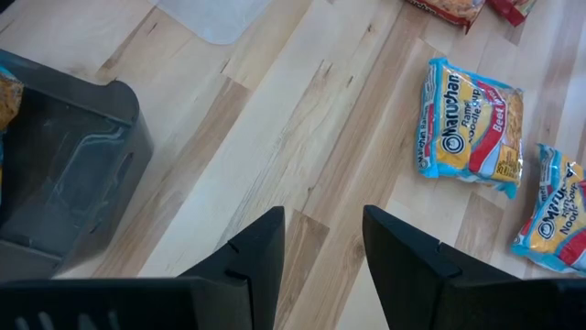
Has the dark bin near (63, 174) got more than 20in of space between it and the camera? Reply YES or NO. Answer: NO
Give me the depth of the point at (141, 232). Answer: I'd say 25.3cm.
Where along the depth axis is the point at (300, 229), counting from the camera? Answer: The depth is 28.4cm.
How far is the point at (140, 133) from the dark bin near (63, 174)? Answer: It's about 9.4cm.
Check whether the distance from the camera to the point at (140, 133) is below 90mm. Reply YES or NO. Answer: NO
